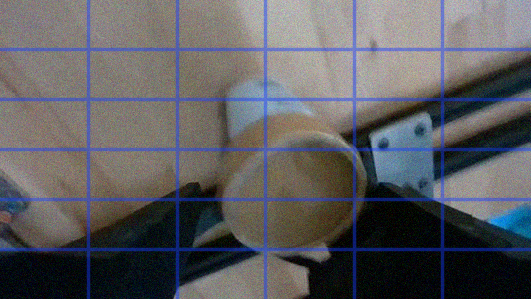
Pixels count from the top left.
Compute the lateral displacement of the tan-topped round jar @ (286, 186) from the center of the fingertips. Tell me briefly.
Estimate: 0.3 centimetres to the left.
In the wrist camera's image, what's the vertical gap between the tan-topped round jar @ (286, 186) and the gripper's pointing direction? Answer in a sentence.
Shift 0.5 centimetres up to line up.
